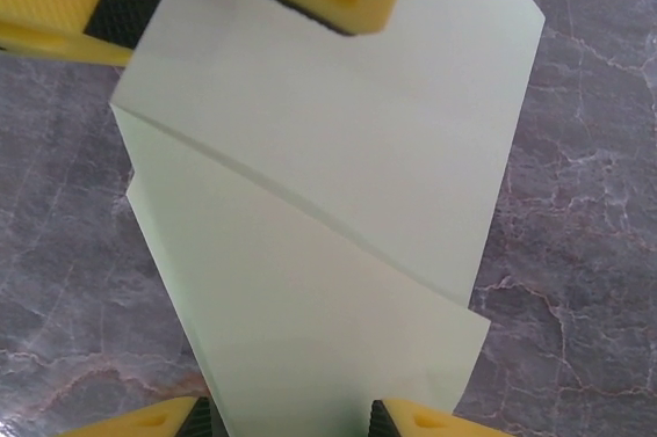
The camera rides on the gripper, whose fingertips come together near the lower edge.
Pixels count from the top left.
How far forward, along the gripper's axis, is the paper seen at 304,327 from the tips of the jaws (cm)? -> The paper seen at 304,327: 2.4 centimeters.
